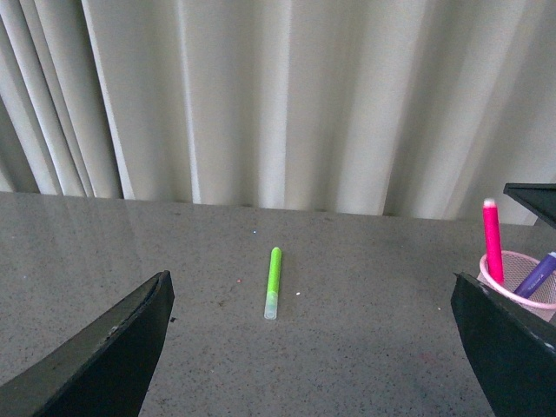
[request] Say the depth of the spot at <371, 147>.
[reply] I'd say 60 centimeters.
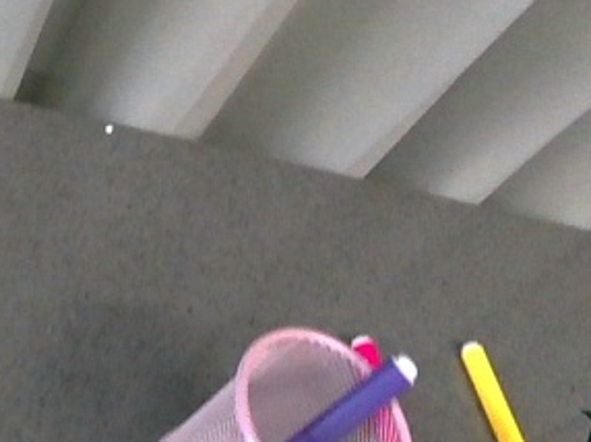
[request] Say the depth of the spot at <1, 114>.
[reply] I'd say 50 centimeters.
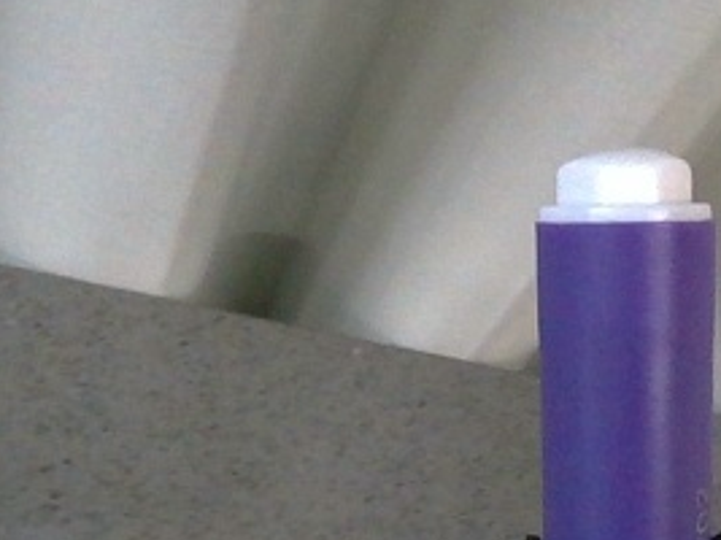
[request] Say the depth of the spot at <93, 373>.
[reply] I'd say 39 centimeters.
